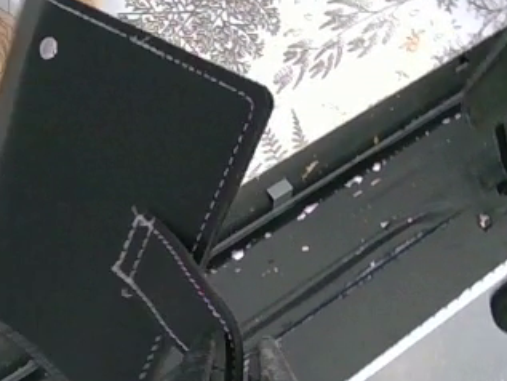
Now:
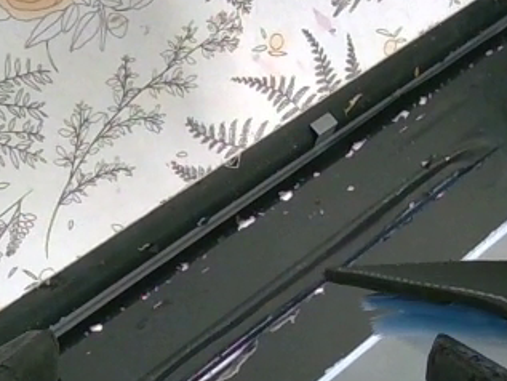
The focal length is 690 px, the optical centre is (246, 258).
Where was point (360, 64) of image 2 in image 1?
[307, 135]
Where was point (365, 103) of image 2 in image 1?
[323, 169]
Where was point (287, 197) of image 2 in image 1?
[238, 256]
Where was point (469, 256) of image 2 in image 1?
[441, 314]
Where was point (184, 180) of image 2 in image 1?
hidden
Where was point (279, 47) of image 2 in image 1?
hidden
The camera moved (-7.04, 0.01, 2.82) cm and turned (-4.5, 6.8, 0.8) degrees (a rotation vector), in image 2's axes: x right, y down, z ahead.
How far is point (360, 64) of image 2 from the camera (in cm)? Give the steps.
Same point in image 1: (307, 135)
Lens distortion: small
With the camera's turn undone = (307, 135) rotated by (4.5, -6.8, -0.8) degrees = (223, 78)
Disparity in x = 223 - 360 = -137 px
Pixels from centre = 223 - 246 = -23 px
Depth = (focal length * move right - pixels from centre * move ahead) / disparity = (690 * (-7.04) - (-23) * 2.82) / (-137) = (-4857.6 - (-64.86)) / (-137) = -4792.74 / (-137) = 35.0 cm
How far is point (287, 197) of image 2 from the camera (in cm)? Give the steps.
Same point in image 1: (238, 256)
Lens distortion: small
With the camera's turn undone = (238, 256) rotated by (4.5, -6.8, -0.8) degrees = (155, 202)
Disparity in x = 155 - 287 = -132 px
Pixels from centre = 155 - 246 = -91 px
Depth = (focal length * move right - pixels from centre * move ahead) / disparity = (690 * (-7.04) - (-91) * 2.82) / (-132) = (-4857.6 - (-256.62)) / (-132) = -4600.98 / (-132) = 34.9 cm
